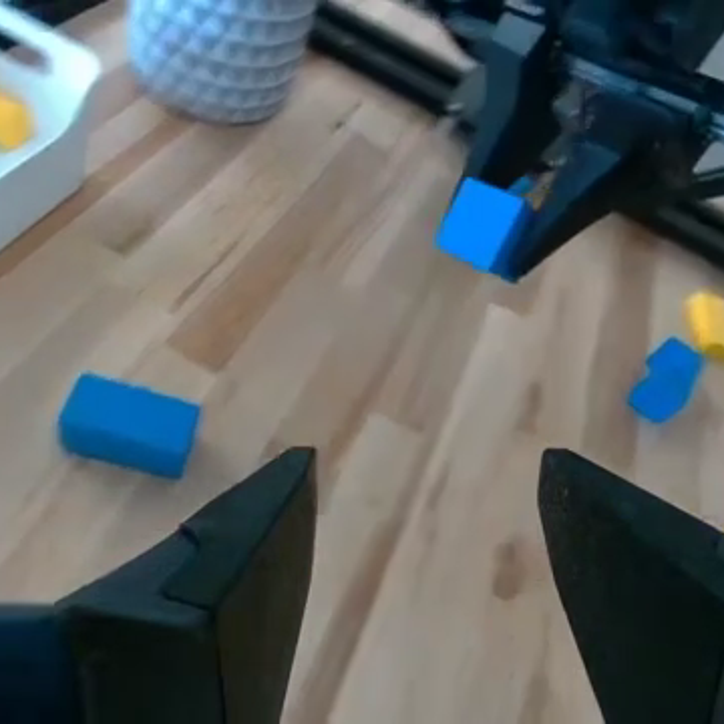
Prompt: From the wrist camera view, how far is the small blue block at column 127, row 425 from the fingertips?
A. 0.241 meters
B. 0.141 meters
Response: A.

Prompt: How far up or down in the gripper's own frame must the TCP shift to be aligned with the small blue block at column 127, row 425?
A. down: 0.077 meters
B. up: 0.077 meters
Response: A.

